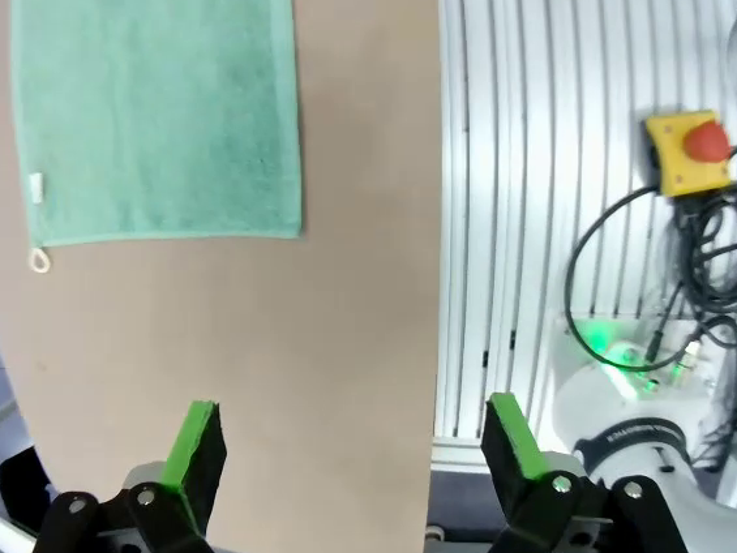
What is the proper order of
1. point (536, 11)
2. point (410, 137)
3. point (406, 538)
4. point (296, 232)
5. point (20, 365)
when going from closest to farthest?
point (410, 137) < point (296, 232) < point (536, 11) < point (406, 538) < point (20, 365)

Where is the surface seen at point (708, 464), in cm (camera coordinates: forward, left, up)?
(52.4, -50.0, -27.3)

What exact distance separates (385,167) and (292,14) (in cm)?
14.3

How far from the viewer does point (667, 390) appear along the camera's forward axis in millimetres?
428

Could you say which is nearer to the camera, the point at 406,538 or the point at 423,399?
the point at 423,399

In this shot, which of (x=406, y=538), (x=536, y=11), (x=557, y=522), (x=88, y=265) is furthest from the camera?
(x=406, y=538)

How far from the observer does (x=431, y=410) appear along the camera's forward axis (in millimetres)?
415

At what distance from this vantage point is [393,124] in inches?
13.51

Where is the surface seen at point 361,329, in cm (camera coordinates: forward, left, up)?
(40.2, 0.5, -4.5)

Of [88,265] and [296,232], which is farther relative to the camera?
[88,265]

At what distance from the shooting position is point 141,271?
427 mm

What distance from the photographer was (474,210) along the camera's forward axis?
1.616 ft

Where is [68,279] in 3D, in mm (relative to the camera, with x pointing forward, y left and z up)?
(451, 331, -3)

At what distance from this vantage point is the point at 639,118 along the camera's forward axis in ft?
1.39

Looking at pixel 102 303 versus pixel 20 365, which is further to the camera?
pixel 20 365

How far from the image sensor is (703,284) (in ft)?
1.41

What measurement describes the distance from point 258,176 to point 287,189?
0.03 m

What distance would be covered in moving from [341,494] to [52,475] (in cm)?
49.8

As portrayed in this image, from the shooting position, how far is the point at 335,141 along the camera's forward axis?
355mm

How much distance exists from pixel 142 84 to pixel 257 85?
0.12 meters

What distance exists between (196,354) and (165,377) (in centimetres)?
5.8

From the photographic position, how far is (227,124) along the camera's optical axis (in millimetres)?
365

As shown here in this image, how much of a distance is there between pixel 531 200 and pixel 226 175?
30.6 cm
